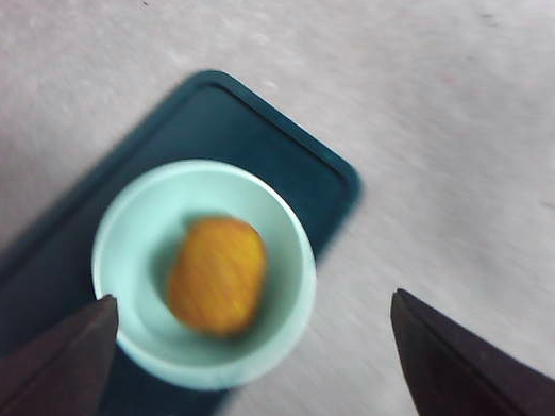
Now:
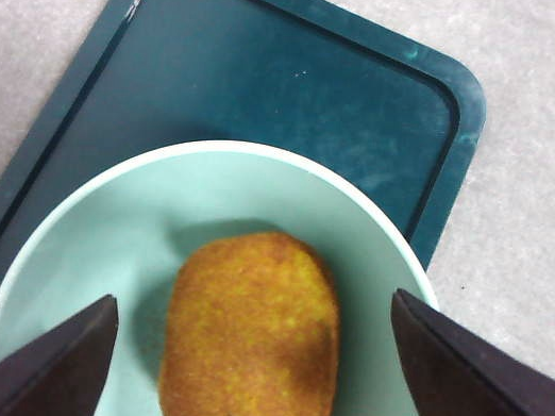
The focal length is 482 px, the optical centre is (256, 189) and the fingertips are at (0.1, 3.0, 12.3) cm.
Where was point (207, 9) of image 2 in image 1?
[226, 107]
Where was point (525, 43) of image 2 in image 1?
[392, 166]
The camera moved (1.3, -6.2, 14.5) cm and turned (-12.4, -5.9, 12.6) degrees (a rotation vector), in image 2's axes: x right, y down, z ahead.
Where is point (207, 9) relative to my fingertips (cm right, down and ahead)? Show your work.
In image 1: (226, 107)
Lens distortion: small
Without the rotation = (226, 107) rotated by (12.4, 5.9, -12.6) degrees = (245, -1)
Disparity in x = 245 - 207 = 38 px
Pixels from centre = 245 - 256 = -11 px
Depth = (focal length · move right - pixels from centre · move ahead) / disparity = (482 · 1.3 - (-11) · 14.5) / 38 = (626.6 - (-159.5)) / 38 = 786.1 / 38 = 20.7 cm
Right of the camera = (x - centre x) · depth / focal length = (207 - 256) · 20.7 / 482 = -2.1 cm
Down from the camera = (y - centre y) · depth / focal length = (9 - 189) · 20.7 / 482 = -7.7 cm
Offset = (right, down, depth) - fingertips = (-2.1, -7.7, 20.7) - (0.1, 3.0, 12.3) = (-2.2, -10.7, 8.4) cm
Between the fingers? no
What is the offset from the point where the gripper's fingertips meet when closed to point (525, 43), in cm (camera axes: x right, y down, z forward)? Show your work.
In image 1: (392, 166)
Lens distortion: small
Without the rotation = (392, 166) rotated by (12.4, 5.9, -12.6) degrees = (433, 19)
Disparity in x = 433 - 525 = -92 px
Pixels from centre = 433 - 256 = 177 px
Depth = (focal length · move right - pixels from centre · move ahead) / disparity = (482 · 1.3 - 177 · 14.5) / (-92) = (626.6 - 2566.5) / (-92) = -1939.9 / (-92) = 21.1 cm
Right of the camera = (x - centre x) · depth / focal length = (525 - 256) · 21.1 / 482 = 11.8 cm
Down from the camera = (y - centre y) · depth / focal length = (43 - 189) · 21.1 / 482 = -6.4 cm
Offset = (right, down, depth) - fingertips = (11.8, -6.4, 21.1) - (0.1, 3.0, 12.3) = (11.7, -9.4, 8.8) cm
Between the fingers? no
